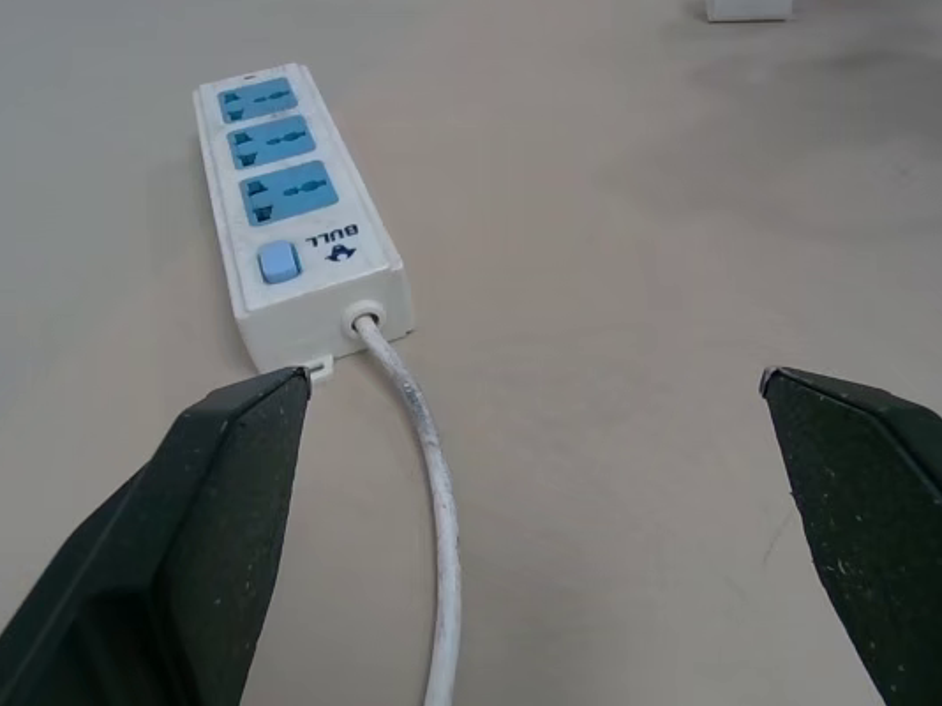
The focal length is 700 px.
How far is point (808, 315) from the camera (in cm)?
23.8
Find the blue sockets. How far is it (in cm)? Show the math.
Position in the image: (274, 142)
Endpoints: (231, 152), (309, 131)
Size in pixels = sqrt((309 - 231)**2 + (152 - 131)**2) = 81 px
Real size ~ 3.2 cm
Depth = focal length * real size / size in pixels = 700 * 3.2 / 81 = 27.7 cm
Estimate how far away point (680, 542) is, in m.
0.187
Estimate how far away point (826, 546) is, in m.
0.086
